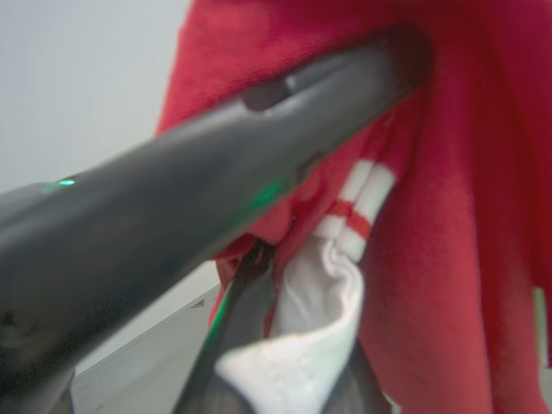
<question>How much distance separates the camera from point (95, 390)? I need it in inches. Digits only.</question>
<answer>22.9</answer>
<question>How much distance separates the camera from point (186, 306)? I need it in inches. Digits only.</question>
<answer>30.5</answer>
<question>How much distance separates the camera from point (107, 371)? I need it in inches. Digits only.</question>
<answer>24.4</answer>
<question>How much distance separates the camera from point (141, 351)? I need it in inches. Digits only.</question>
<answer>26.2</answer>
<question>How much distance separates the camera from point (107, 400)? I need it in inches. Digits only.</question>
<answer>22.2</answer>
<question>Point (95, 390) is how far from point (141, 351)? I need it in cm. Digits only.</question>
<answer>12.2</answer>
